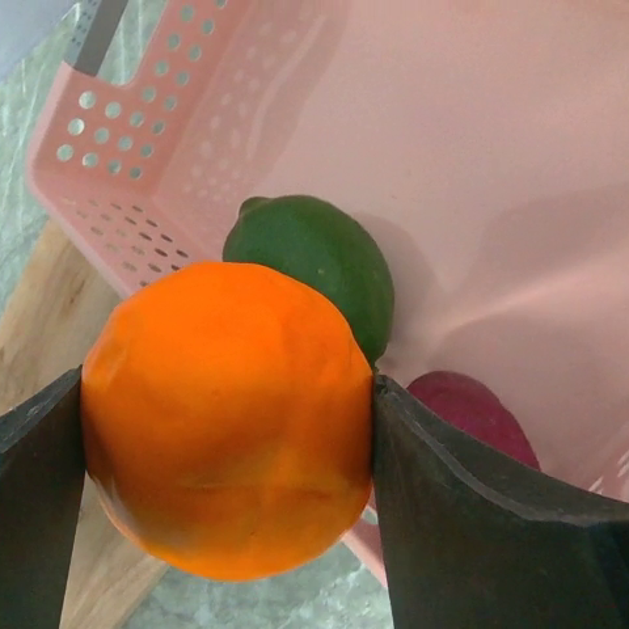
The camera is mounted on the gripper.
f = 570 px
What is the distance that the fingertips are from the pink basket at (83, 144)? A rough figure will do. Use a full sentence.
The pink basket at (83, 144) sits 8 in from the gripper's fingertips.
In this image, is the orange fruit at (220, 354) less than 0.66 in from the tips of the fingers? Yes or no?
No.
